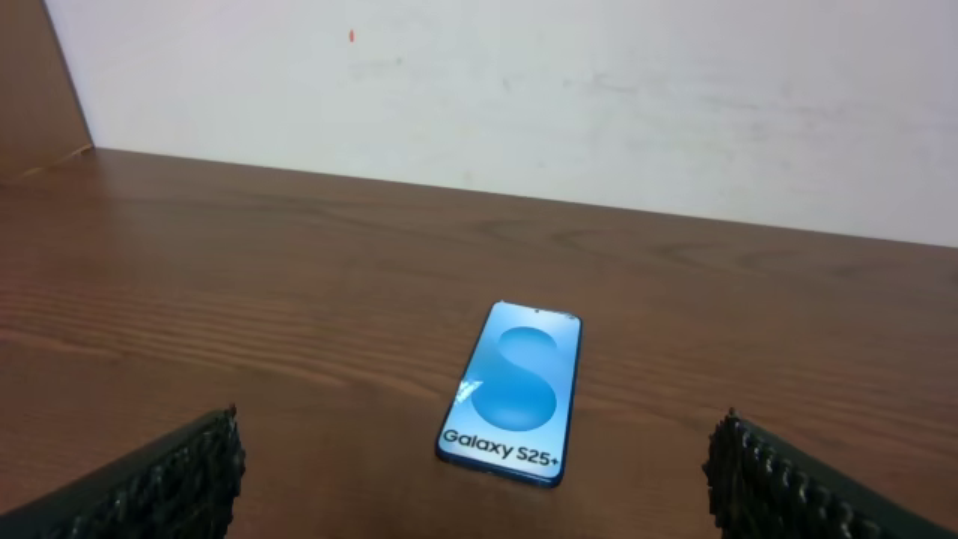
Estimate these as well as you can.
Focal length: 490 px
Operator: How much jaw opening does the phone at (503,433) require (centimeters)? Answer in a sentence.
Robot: The phone at (503,433) is approximately 7.4 centimeters in width.
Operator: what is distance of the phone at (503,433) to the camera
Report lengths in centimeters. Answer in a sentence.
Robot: The estimated depth of the phone at (503,433) from the camera is 29.1 centimeters.
